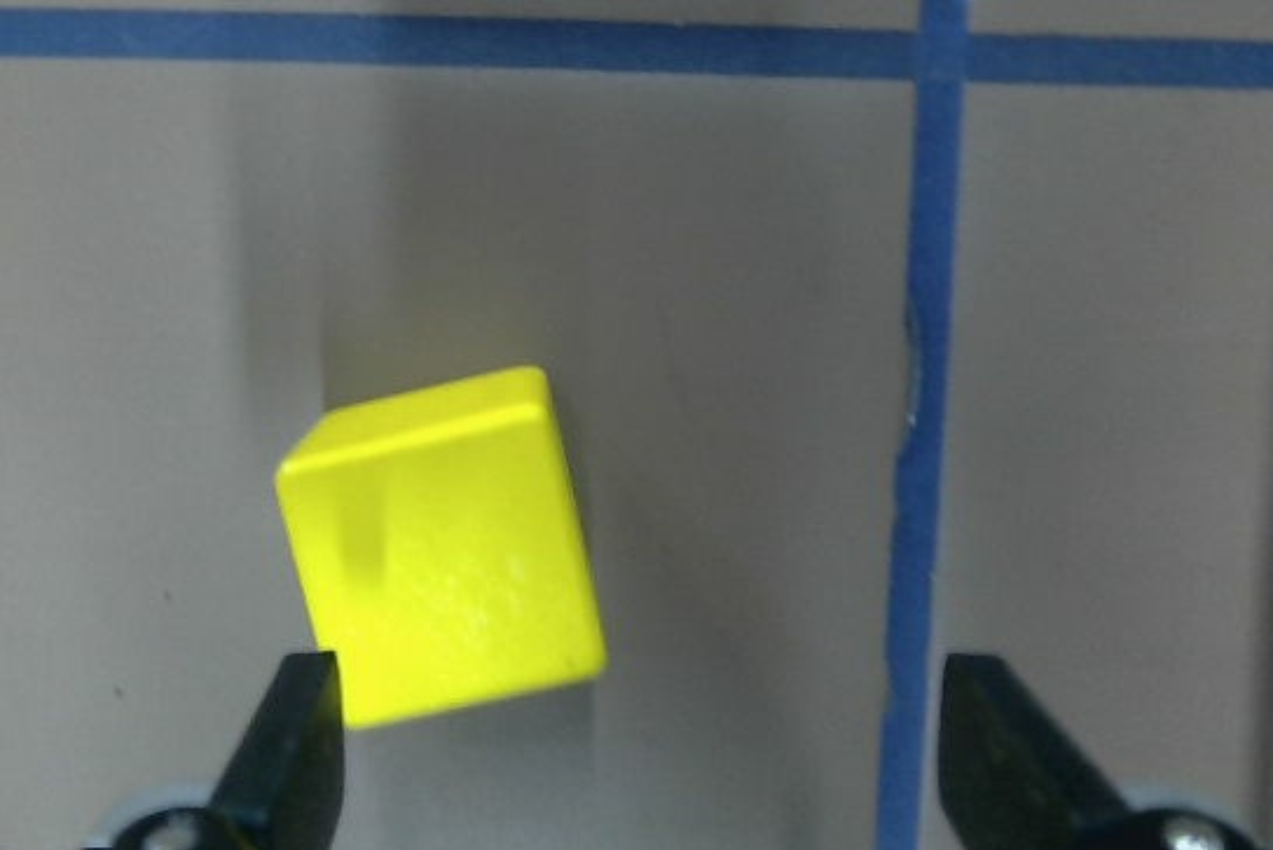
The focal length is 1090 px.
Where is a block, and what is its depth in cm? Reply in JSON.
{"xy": [443, 544], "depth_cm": 18.5}
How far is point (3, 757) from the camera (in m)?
0.24
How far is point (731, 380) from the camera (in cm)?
23.1
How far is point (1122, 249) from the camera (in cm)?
22.8
